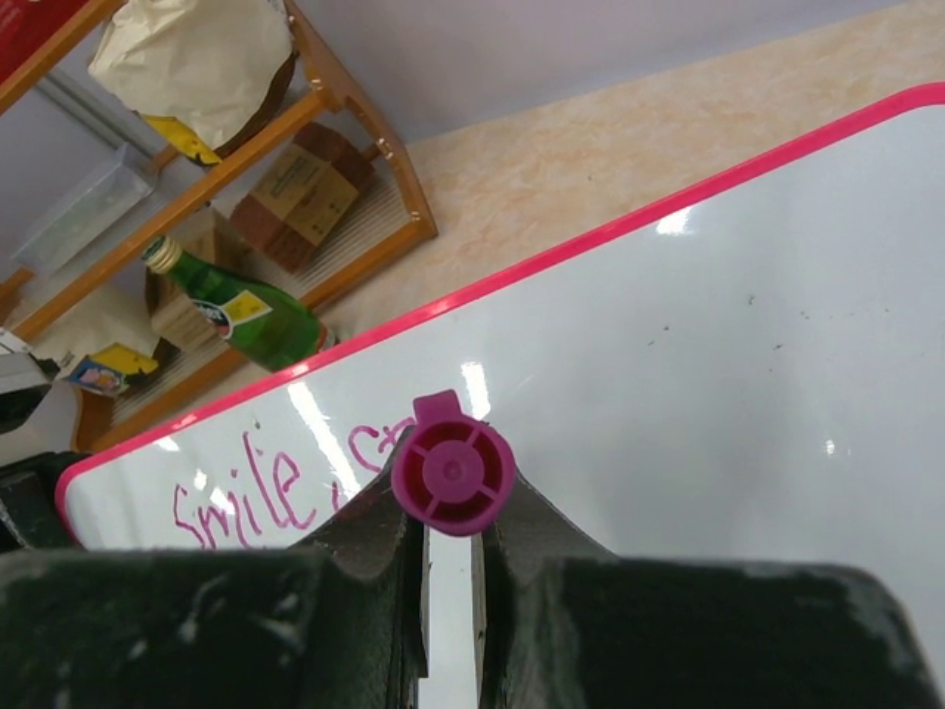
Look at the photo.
camera to the magenta marker distance pls
Roughly is fine.
=> 8 centimetres
distance camera the whiteboard at (710,372)
Roughly is fine.
=> 19 centimetres
At what distance from the camera does the green bottle appear? Roughly is fine.
=> 48 centimetres
